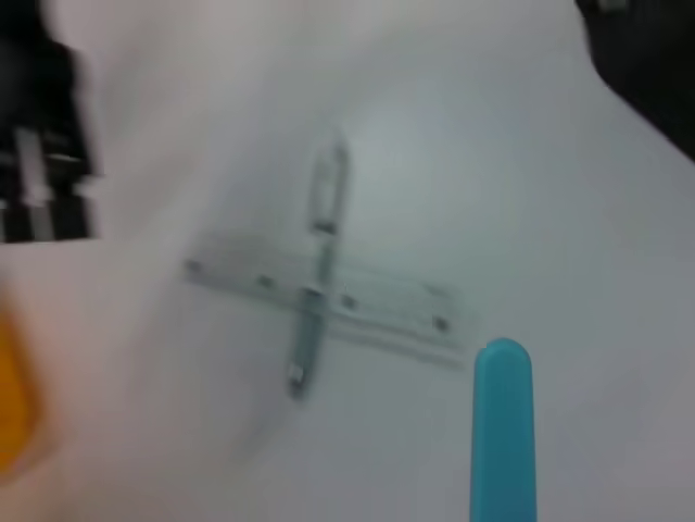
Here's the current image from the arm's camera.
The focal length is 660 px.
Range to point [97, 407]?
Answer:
38.3 centimetres
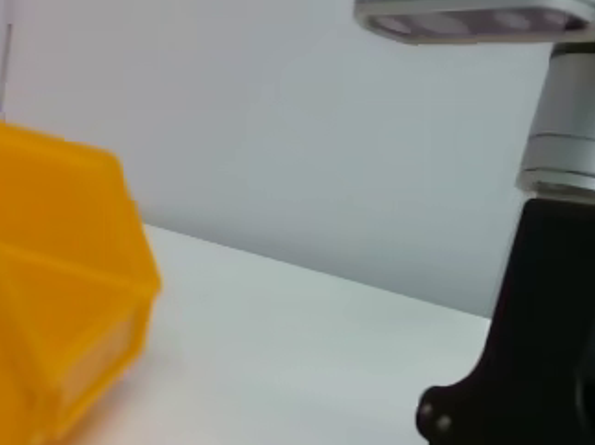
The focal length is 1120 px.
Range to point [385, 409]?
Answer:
61.6 centimetres
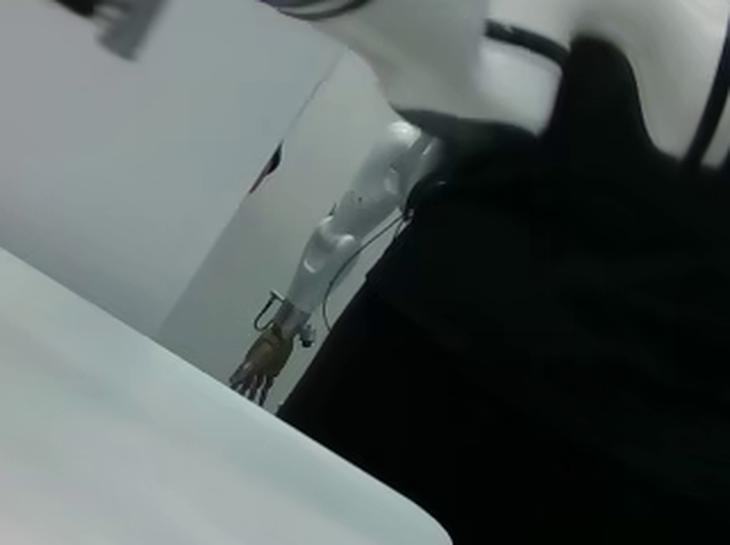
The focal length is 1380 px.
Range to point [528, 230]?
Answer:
95.3 centimetres
